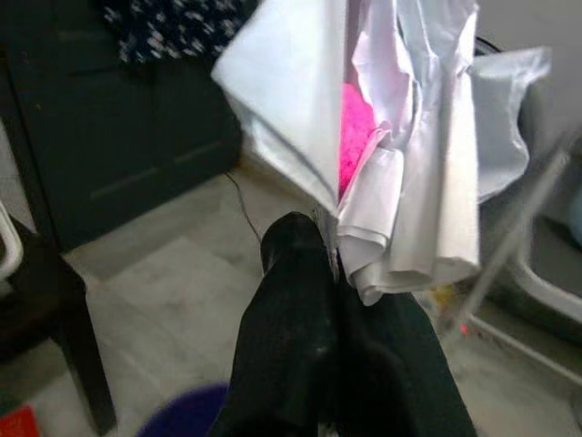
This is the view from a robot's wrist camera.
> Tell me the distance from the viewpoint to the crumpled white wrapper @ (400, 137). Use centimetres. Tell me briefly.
Maybe 6.8 centimeters.
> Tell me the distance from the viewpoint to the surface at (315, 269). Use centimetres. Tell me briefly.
Maybe 6.6 centimeters.
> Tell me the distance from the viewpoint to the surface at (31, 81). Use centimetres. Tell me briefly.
Maybe 82.6 centimeters.
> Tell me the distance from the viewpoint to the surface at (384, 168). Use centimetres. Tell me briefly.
Maybe 6.6 centimeters.
